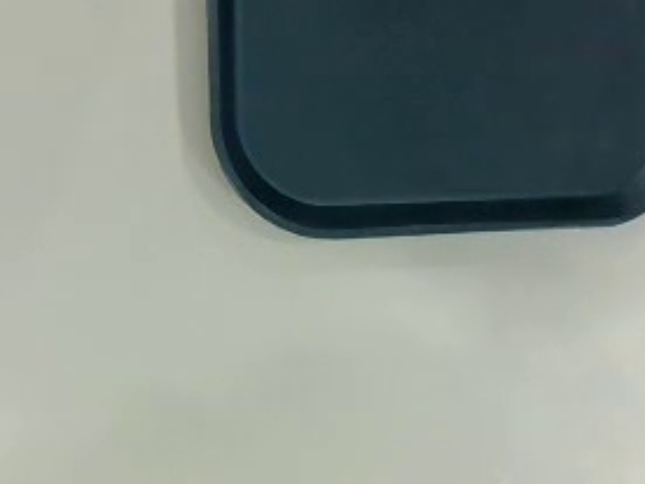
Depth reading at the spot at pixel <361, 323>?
432 mm
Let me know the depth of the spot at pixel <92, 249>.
387 mm
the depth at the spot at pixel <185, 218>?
396 mm
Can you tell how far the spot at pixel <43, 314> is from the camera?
387 mm
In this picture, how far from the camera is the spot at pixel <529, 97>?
423 mm
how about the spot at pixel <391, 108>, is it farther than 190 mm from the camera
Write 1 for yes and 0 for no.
1
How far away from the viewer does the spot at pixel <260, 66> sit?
384 mm
